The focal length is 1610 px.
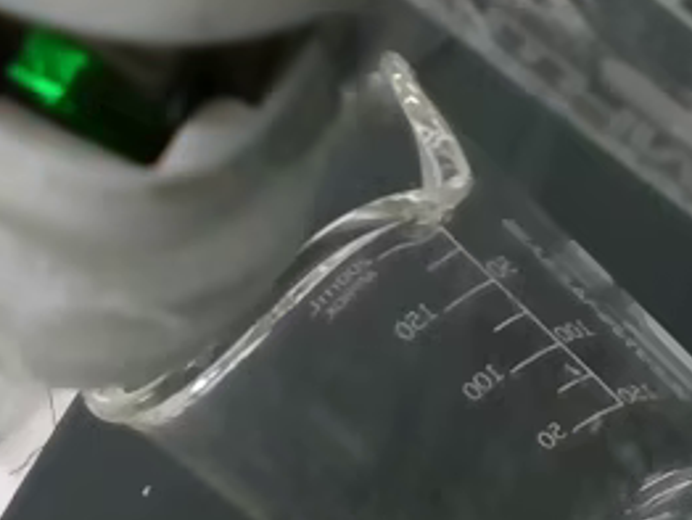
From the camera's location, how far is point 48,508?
1.784 feet

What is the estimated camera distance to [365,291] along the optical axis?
0.212m

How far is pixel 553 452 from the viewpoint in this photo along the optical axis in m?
0.230

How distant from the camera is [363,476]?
0.733 ft

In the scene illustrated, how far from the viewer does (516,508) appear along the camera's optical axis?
0.231m

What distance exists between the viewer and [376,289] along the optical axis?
0.212 meters

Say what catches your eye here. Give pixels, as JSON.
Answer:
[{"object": "standing beaker", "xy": [521, 471]}]

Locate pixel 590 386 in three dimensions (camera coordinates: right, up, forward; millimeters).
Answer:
(36, -18, 233)

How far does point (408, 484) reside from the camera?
225 mm

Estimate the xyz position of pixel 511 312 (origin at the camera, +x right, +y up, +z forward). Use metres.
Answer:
(0.023, -0.007, 0.224)

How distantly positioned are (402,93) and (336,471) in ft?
0.174

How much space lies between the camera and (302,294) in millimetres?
209
